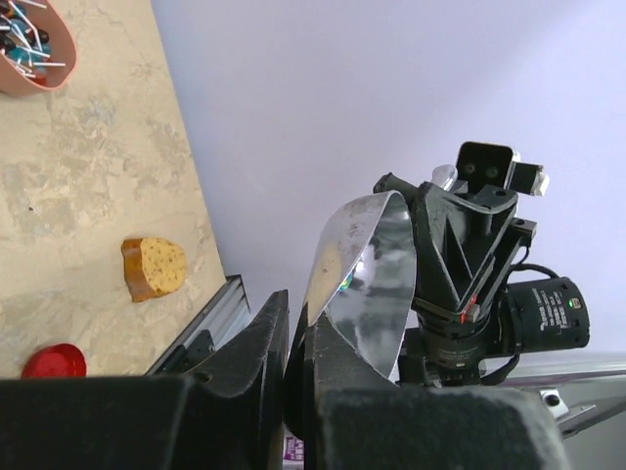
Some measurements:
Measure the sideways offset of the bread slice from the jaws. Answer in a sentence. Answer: The arm's lateral step to align the jaws with the bread slice is 22.0 centimetres to the left.
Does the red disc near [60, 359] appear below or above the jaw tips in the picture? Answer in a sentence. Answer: The red disc near [60, 359] appears below the jaw tips in the picture.
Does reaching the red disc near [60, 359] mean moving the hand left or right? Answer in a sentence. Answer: In the photo, the red disc near [60, 359] is found to the left of the gripper.
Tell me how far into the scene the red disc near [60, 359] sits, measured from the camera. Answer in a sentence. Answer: Along the camera's viewing axis, the red disc near [60, 359] is 38.9 centimetres out.
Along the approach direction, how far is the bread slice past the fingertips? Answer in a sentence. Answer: The fingertips would come level with the bread slice after a forward move of 25.0 centimetres.
